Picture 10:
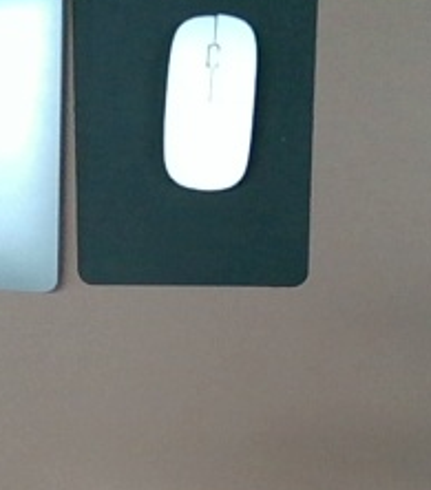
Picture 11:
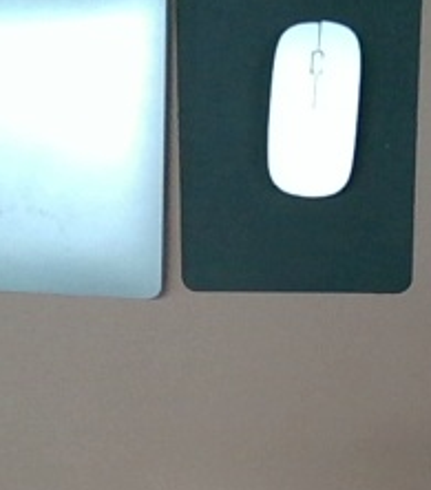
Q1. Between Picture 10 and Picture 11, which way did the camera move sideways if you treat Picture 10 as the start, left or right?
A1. left

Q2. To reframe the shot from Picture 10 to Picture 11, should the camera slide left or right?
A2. left

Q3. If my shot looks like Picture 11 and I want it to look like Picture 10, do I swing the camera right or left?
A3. right

